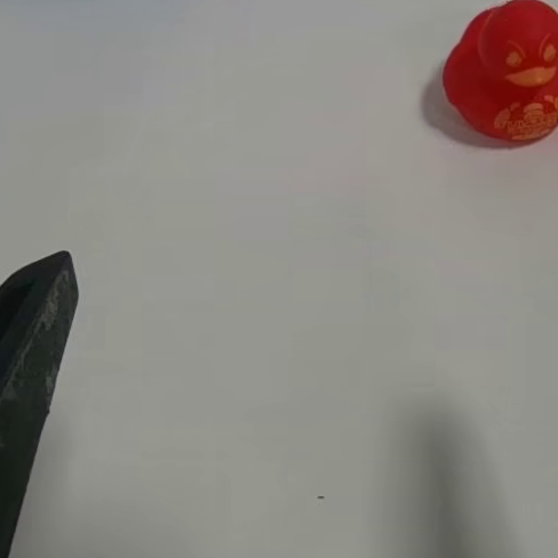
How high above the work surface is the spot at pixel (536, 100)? 1.9 centimeters
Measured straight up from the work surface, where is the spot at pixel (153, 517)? 0.0 centimeters
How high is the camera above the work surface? 17.1 centimeters
